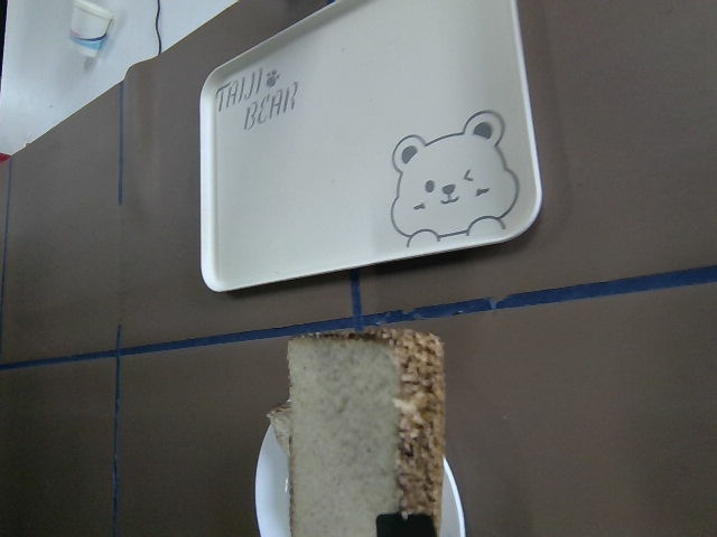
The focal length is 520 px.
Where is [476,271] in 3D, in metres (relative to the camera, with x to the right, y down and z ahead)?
(0.089, 0.003, 0.395)

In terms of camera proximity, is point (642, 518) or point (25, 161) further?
point (25, 161)

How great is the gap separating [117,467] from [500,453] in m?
0.51

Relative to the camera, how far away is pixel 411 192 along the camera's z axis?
43.9 cm

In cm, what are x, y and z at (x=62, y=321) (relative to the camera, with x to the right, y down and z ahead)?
(-46.0, 8.5, 80.0)

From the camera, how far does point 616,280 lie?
0.34m

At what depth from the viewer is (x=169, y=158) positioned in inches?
26.65

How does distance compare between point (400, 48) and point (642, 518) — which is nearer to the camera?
point (642, 518)

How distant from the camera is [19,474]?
2.689ft

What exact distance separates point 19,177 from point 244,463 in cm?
80.4

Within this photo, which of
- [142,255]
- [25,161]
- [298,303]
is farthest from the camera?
[25,161]

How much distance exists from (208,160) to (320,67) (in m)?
0.18

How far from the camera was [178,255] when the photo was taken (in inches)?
24.98

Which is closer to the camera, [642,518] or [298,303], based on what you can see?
[642,518]

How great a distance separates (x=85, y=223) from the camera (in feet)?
2.61

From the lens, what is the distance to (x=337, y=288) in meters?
0.48

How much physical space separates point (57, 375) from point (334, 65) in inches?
24.77

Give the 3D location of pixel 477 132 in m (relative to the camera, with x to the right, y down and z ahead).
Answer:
(0.093, -0.106, 0.409)

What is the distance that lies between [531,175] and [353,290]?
0.18m

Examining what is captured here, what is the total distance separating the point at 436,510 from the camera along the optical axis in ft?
0.46

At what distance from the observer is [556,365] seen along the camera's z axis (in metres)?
0.35

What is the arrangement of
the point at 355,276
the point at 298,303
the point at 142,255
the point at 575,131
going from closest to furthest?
1. the point at 575,131
2. the point at 355,276
3. the point at 298,303
4. the point at 142,255

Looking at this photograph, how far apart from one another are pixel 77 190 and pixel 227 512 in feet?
1.89
